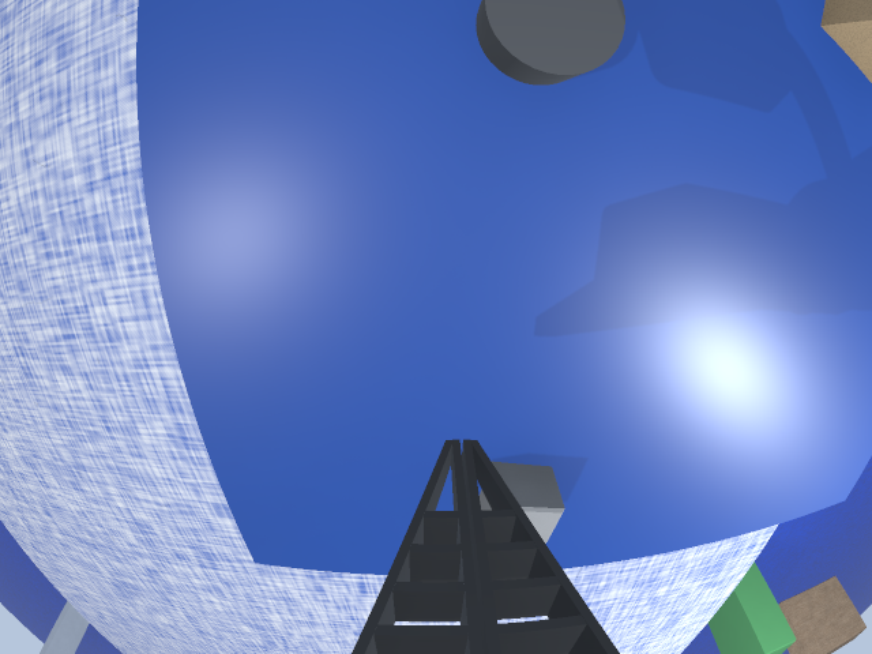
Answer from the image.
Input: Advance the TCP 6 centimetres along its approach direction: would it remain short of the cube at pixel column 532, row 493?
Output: No.
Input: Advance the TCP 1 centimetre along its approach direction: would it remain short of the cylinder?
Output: Yes.
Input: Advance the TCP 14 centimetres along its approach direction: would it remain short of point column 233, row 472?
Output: No.
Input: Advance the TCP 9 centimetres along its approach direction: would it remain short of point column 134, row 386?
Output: No.
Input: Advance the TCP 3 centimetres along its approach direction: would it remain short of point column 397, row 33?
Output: Yes.
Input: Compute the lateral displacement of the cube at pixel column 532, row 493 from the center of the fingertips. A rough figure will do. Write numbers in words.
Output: Three centimetres right.
